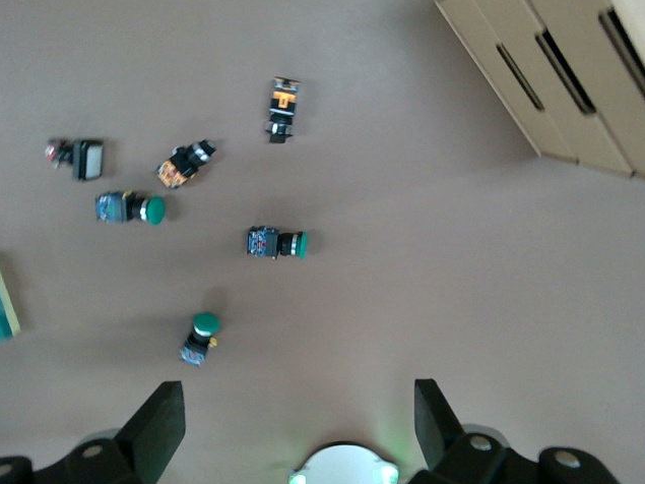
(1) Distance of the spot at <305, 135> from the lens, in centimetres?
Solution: 50.9 cm
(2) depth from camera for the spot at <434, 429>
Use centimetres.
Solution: 12.0 cm
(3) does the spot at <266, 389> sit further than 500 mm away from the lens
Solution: yes
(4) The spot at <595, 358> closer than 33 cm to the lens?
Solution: no
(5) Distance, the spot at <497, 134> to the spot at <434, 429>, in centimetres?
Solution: 48.1 cm
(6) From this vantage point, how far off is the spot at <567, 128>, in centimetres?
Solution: 40.6 cm
